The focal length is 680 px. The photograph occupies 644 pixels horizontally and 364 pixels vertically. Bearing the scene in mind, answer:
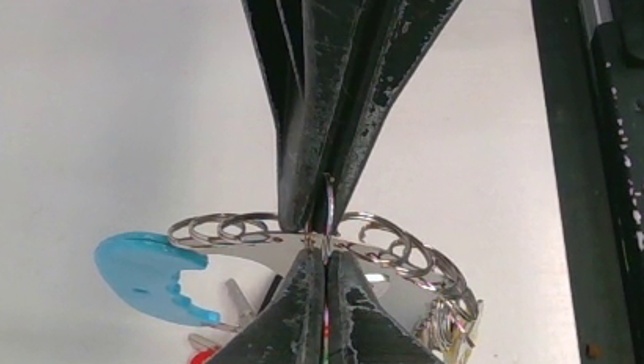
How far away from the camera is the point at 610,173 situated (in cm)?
39.5

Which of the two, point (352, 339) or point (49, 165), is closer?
point (352, 339)

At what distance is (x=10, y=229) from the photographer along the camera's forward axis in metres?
0.409

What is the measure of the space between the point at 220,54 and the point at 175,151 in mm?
75

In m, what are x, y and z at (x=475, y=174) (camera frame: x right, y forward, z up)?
(0.090, 0.398, 0.004)

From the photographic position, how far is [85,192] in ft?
1.364

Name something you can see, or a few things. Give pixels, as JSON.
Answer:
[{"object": "blue tag", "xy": [150, 276]}]

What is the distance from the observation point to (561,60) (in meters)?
0.432

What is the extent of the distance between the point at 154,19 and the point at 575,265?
0.314m

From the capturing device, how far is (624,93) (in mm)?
405

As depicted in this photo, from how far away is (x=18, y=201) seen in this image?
41.7cm

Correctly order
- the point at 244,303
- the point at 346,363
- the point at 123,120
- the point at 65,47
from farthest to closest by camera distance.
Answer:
the point at 65,47 > the point at 123,120 > the point at 244,303 > the point at 346,363

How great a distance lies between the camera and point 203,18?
0.463 m

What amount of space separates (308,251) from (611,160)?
30.7 centimetres

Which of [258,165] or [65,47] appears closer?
[258,165]

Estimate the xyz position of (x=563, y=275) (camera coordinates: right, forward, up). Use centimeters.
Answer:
(13.2, 36.8, -5.1)

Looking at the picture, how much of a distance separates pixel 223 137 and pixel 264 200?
0.051m

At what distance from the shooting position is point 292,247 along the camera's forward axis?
182 millimetres
